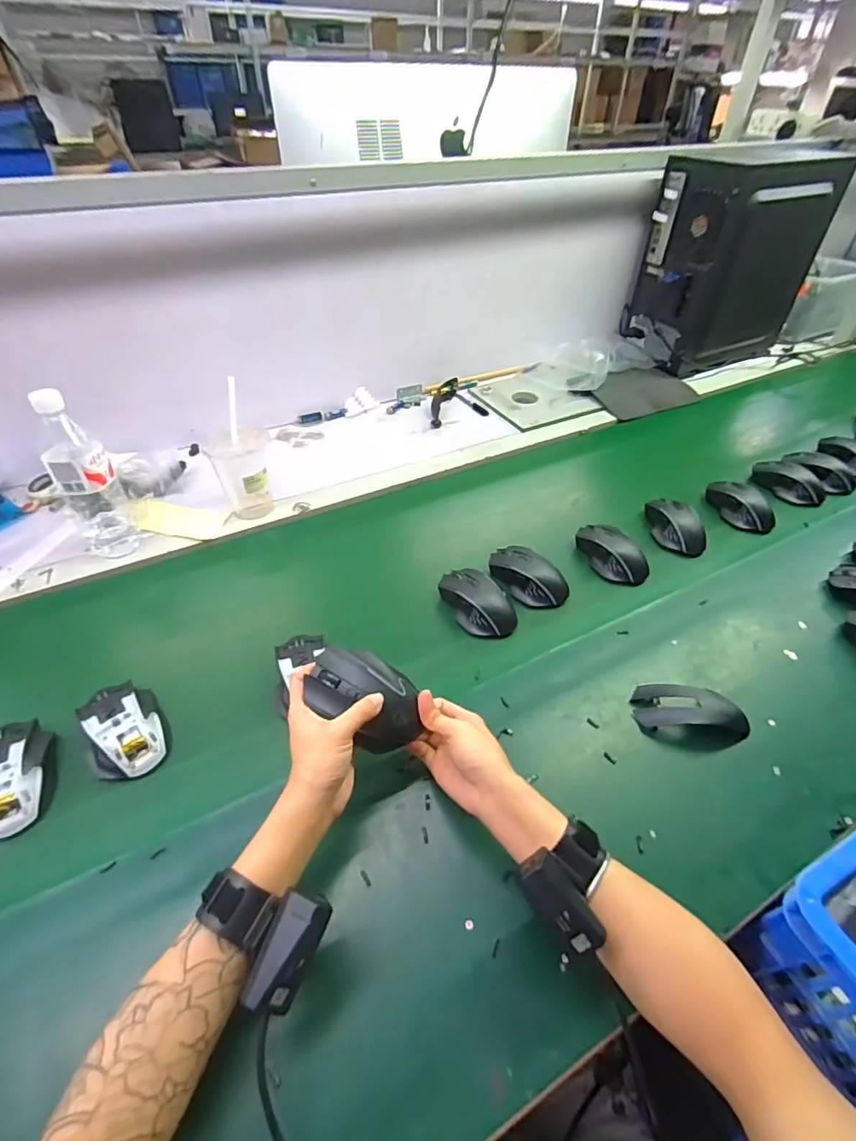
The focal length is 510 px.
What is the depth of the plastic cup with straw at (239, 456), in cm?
76.3
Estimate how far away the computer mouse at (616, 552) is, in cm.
74.5
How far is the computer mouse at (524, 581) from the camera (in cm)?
70.3
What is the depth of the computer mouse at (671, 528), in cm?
77.9
